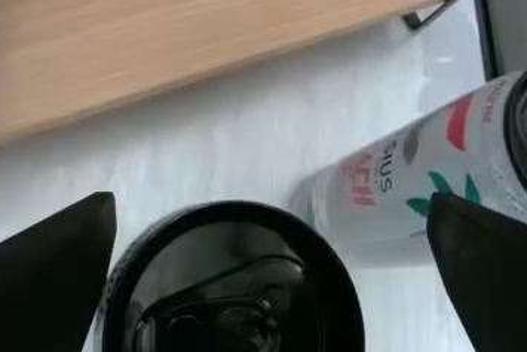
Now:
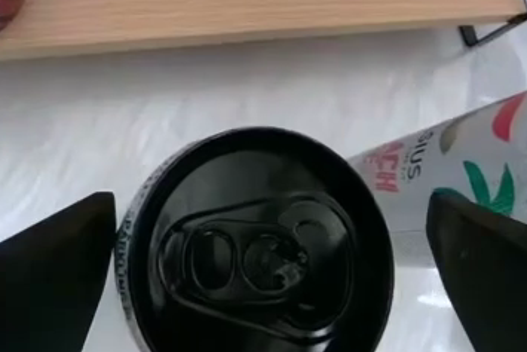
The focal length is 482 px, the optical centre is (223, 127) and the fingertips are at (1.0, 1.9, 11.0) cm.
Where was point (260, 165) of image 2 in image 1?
[222, 237]
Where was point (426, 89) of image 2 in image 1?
[384, 79]
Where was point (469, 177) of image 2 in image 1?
[436, 187]
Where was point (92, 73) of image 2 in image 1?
[56, 141]
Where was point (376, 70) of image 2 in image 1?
[332, 72]
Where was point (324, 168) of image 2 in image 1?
[284, 227]
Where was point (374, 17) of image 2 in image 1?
[319, 27]
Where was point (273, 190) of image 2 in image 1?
[237, 260]
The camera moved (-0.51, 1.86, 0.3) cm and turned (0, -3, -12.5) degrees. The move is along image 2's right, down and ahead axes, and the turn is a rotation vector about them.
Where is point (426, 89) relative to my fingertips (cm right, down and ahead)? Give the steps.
In image 1: (384, 79)
Lens distortion: small
Without the rotation = (384, 79) rotated by (0, 3, 12.5) degrees = (419, 118)
Disparity in y = 118 - 89 = 29 px
Pixels from centre = 118 - 127 = -9 px
Depth = (focal length × move down - pixels from centre × move ahead) / disparity = (482 × 1.86 - (-9) × 0.3) / 29 = (896.52 - (-2.7)) / 29 = 899.22 / 29 = 31.0 cm
Right of the camera = (x - centre x) × depth / focal length = (426 - 223) × 31.0 / 482 = 13.1 cm
Down from the camera = (y - centre y) × depth / focal length = (89 - 127) × 31.0 / 482 = -2.4 cm
From the fingertips = (right, down, depth) - fingertips = (13.1, -2.4, 31.0) - (1.0, 1.9, 11.0) = (12.1, -4.3, 20.0) cm
Would closing now pinch that exact spot? no
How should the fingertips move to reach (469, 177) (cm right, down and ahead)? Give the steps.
In image 1: (436, 187)
Lens distortion: small
Without the rotation = (436, 187) rotated by (0, 3, 12.5) degrees = (448, 237)
Disparity in y = 237 - 177 = 60 px
Pixels from centre = 237 - 127 = 110 px
Depth = (focal length × move down - pixels from centre × move ahead) / disparity = (482 × 1.86 - 110 × 0.3) / 60 = (896.52 - 33) / 60 = 863.52 / 60 = 14.4 cm
Right of the camera = (x - centre x) × depth / focal length = (469 - 223) × 14.4 / 482 = 7.3 cm
Down from the camera = (y - centre y) × depth / focal length = (177 - 127) × 14.4 / 482 = 1.5 cm
From the fingertips = (right, down, depth) - fingertips = (7.3, 1.5, 14.4) - (1.0, 1.9, 11.0) = (6.3, -0.4, 3.4) cm
Would closing now pinch that exact spot? no
